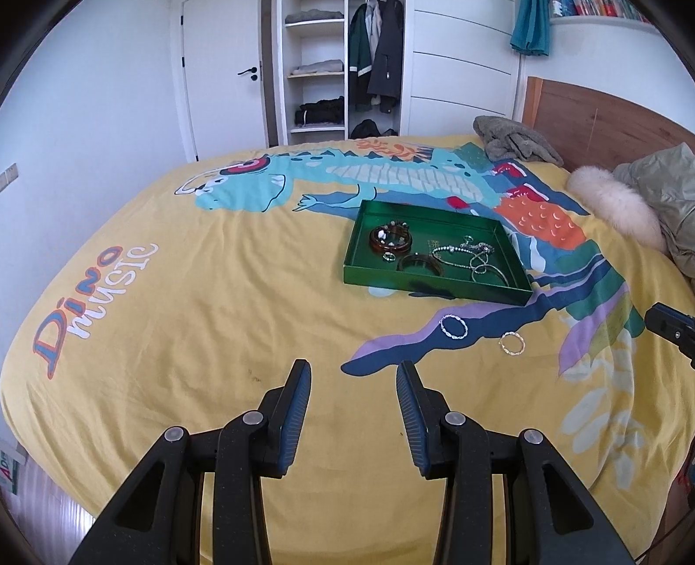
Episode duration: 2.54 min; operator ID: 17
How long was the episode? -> 2.54 min
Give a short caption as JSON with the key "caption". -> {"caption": "A robot gripper over a bed with a tray of jewellery"}
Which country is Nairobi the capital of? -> Nairobi is the capital of Kenya.
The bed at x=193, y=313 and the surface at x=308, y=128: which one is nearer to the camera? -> the bed at x=193, y=313
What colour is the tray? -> The tray is green.
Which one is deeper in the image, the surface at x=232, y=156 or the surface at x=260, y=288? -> the surface at x=232, y=156
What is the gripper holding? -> Nothing, it's empty
